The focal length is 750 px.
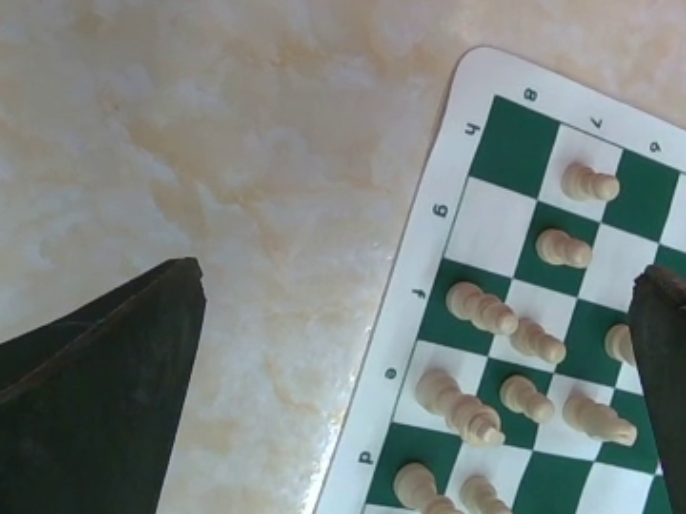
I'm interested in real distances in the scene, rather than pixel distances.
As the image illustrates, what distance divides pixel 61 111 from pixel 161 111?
0.111 ft

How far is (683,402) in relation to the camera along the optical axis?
0.385 feet

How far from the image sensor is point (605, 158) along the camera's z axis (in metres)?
0.337

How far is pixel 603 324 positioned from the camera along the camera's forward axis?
1.155 ft

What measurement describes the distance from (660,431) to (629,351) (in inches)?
9.34

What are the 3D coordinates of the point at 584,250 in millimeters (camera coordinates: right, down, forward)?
(106, -3, 319)

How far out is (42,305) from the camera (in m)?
0.280

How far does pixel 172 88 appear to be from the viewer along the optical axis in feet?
0.916

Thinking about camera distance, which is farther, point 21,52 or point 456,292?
point 456,292

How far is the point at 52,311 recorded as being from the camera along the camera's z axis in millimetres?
282

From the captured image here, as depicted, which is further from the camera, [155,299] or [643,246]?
[643,246]

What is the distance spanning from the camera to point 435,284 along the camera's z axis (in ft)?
1.060

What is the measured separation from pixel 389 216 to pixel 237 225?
63 millimetres

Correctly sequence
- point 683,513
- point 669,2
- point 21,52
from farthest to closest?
point 669,2 > point 21,52 > point 683,513

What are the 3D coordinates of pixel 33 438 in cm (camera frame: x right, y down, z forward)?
(-3.6, 2.1, 9.2)

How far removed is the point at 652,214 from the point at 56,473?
1.040ft

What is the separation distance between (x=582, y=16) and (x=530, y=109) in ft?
0.165

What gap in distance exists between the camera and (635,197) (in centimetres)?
34.6

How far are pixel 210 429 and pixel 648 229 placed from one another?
0.220 meters

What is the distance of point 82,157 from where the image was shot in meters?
0.275

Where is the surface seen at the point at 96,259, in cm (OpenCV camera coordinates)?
(-9.0, 0.0, 28.3)

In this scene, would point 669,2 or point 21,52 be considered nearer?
point 21,52

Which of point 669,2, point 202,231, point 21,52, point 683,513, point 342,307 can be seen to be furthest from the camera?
point 669,2
